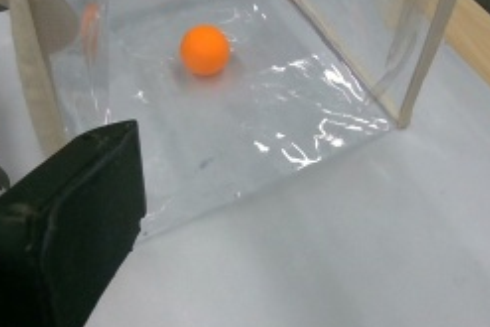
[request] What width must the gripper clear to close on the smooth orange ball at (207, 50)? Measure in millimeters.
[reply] 39 millimetres
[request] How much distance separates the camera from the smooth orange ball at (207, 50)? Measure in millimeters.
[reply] 356 millimetres
